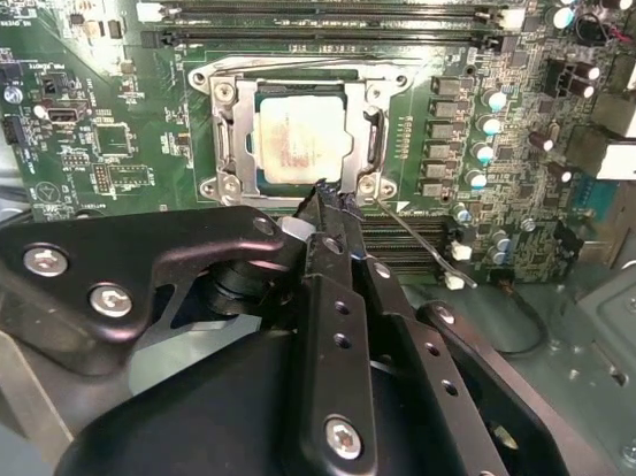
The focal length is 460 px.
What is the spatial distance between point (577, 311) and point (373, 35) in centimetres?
16.5

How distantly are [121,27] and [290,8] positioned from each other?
2.92 inches

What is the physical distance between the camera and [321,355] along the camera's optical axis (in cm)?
7.5

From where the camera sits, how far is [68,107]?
0.677ft

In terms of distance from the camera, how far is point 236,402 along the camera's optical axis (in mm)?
67

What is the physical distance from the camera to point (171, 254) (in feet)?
0.280

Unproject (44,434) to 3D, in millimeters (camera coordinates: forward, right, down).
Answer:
(62, -39, 28)

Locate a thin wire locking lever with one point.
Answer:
(426, 243)

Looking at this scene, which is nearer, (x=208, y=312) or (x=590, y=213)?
(x=208, y=312)

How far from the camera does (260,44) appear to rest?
200 mm

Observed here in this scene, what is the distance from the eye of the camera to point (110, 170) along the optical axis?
227 mm

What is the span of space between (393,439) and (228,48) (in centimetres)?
18.0

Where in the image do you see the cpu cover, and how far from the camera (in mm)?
(373, 125), 219 mm

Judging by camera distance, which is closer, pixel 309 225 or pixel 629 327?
pixel 309 225

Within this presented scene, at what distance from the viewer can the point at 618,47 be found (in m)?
0.208

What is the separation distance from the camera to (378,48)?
0.675 ft

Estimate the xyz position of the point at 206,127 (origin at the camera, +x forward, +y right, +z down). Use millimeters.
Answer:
(219, -54, -54)

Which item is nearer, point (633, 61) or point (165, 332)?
point (165, 332)

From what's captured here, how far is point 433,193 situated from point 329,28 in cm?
9.6
